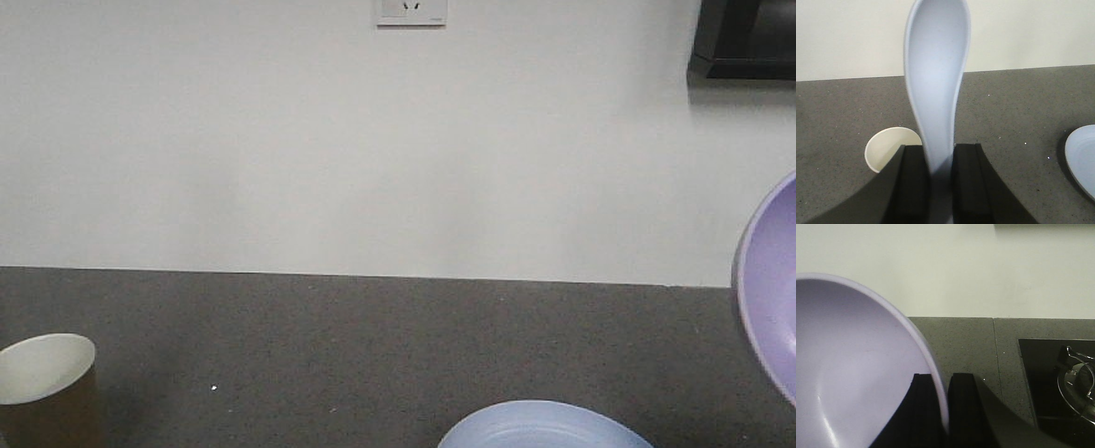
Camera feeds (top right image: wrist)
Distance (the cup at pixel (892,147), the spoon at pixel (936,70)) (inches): 13.2
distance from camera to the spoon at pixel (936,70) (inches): 4.3
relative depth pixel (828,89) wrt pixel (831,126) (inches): 3.9
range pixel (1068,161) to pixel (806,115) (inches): 24.2
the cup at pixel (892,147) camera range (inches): 16.5
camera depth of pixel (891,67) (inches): 27.7
